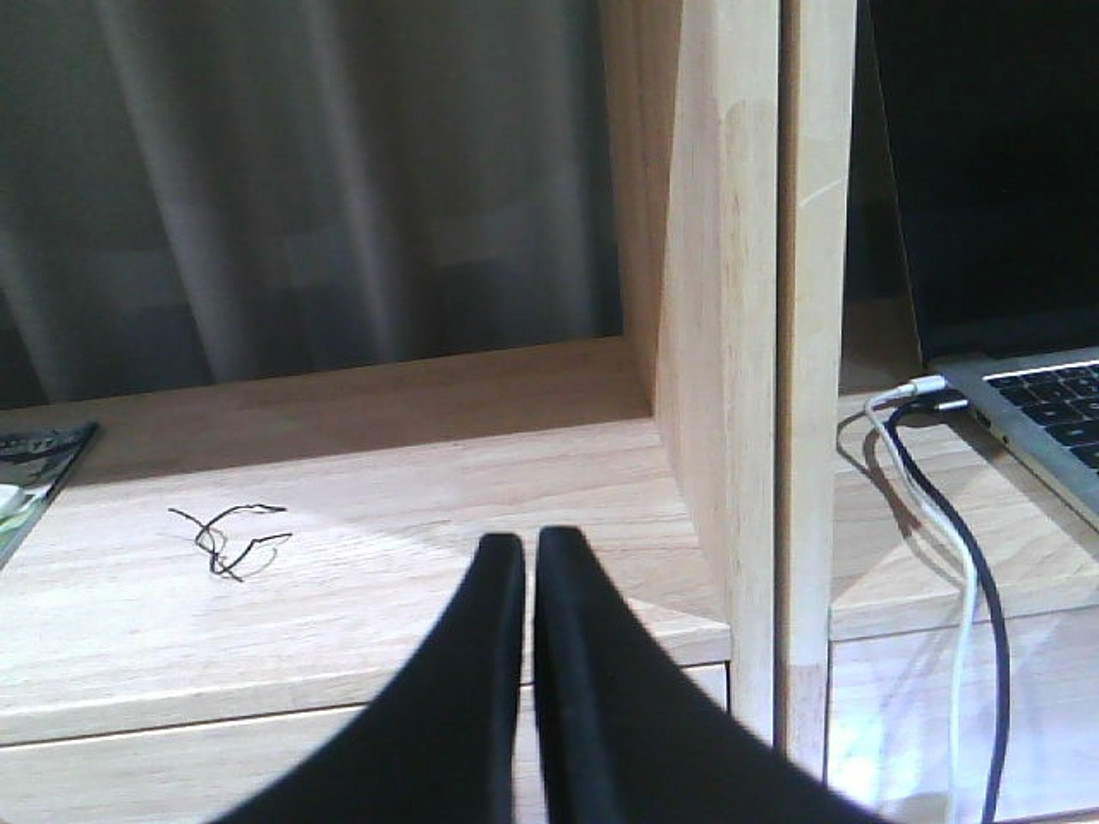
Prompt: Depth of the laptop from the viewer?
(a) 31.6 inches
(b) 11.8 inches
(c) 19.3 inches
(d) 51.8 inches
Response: (c)

